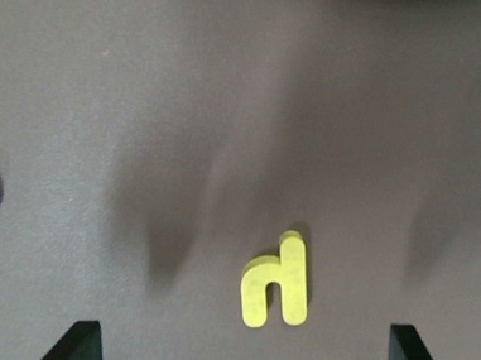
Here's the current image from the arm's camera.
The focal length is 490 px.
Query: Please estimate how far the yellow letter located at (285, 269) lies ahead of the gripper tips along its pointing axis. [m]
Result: around 0.011 metres
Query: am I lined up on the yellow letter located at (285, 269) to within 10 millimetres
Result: no
